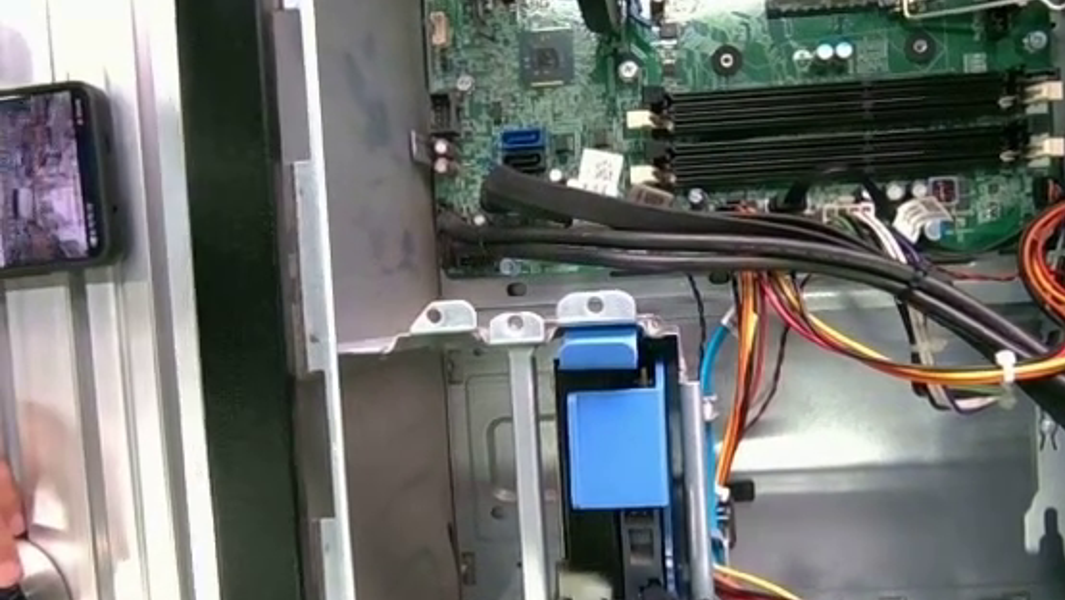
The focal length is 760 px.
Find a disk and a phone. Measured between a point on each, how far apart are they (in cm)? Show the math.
Disk: at (616, 445), depth ≈ 16.8 cm
Phone: at (49, 174), depth ≈ 32.7 cm
Gap across the image ≈ 26.4 cm
Depth gap = 32.7 - 16.8 = 15.9 cm
Total distance = √(gap across the image² + depth gap²) = √(26.4² + 15.9²) = 30.8 cm
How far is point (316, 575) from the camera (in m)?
0.162
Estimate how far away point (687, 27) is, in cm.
30.1
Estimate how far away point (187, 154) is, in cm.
15.5
